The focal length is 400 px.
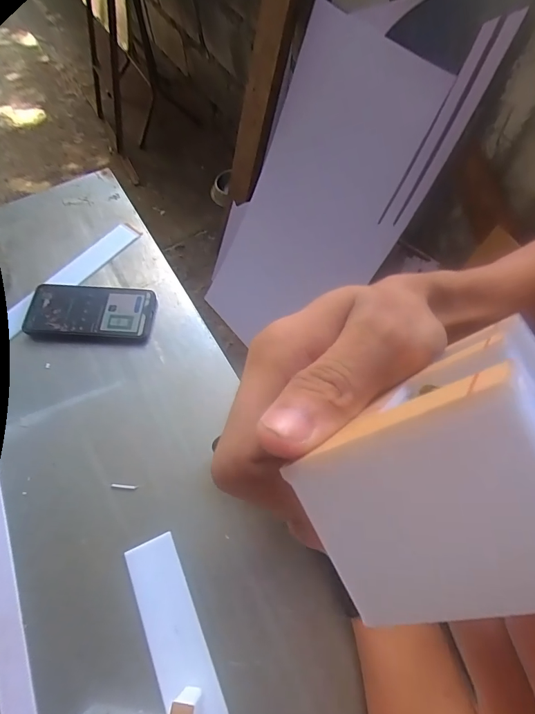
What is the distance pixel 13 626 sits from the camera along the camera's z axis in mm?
389

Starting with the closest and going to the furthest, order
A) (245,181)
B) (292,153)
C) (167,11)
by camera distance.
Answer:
(292,153) → (245,181) → (167,11)

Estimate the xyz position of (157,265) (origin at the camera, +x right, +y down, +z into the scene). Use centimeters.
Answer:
(-16.2, -13.5, 59.5)

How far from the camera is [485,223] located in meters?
0.889

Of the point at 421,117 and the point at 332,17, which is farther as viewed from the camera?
the point at 421,117

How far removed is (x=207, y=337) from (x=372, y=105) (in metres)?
0.811

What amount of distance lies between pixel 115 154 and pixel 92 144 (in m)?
0.117

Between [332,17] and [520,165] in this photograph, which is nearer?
[520,165]

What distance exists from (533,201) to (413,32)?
1.311 ft

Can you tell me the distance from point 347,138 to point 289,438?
4.010 feet

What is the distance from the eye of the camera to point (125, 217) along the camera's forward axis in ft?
2.140

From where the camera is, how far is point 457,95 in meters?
0.730

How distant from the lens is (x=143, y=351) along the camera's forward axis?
0.533m

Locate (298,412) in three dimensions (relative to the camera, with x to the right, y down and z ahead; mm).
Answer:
(8, 14, 105)

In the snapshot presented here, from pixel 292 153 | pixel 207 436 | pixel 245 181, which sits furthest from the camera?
pixel 245 181

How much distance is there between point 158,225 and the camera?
5.721 feet

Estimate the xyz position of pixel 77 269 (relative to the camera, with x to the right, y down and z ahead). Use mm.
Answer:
(-280, -128, 592)

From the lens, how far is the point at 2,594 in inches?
15.69

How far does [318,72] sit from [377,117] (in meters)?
0.188

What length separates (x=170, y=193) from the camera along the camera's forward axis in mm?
1799

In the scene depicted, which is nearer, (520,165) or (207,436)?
(207,436)

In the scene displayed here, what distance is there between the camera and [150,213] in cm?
179.2

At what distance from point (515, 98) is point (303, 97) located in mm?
505
